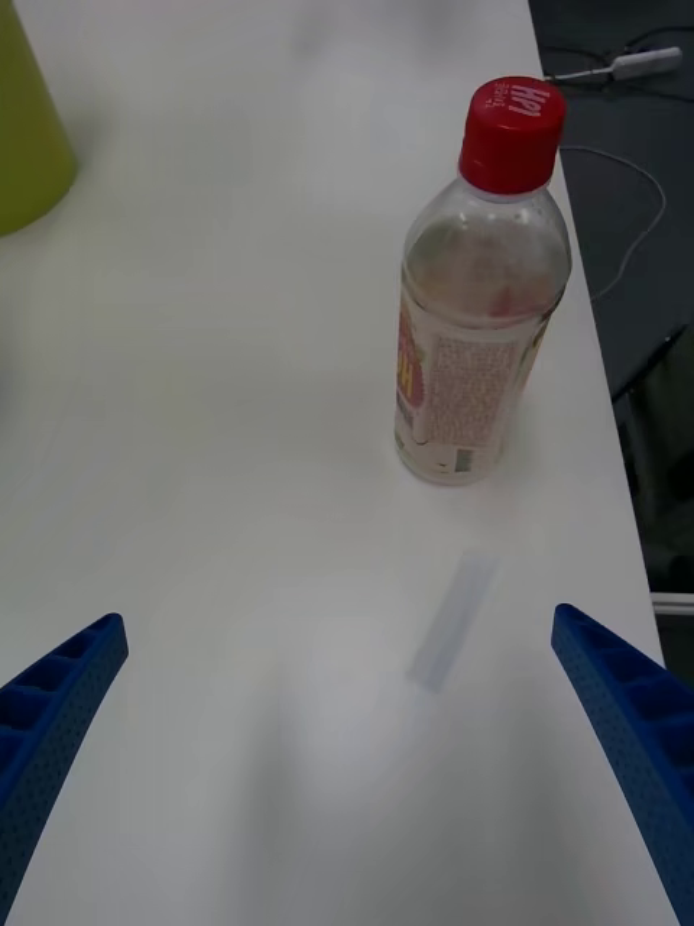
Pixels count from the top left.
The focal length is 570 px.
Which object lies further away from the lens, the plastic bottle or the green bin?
The green bin, it's more distant.
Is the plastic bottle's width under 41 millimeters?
Nope.
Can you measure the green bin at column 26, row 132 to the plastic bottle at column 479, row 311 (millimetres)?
They're about 421 millimeters apart.
